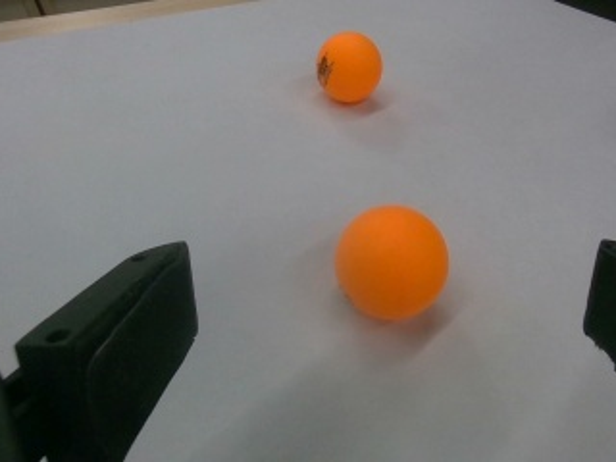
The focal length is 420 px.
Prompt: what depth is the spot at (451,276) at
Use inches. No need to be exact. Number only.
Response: 7

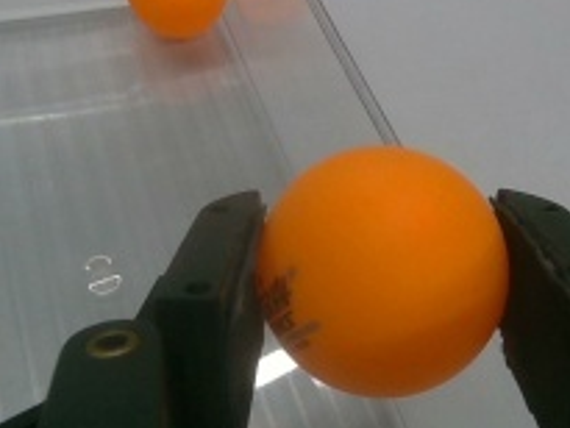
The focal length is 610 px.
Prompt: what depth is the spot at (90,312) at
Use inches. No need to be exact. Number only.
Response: 8

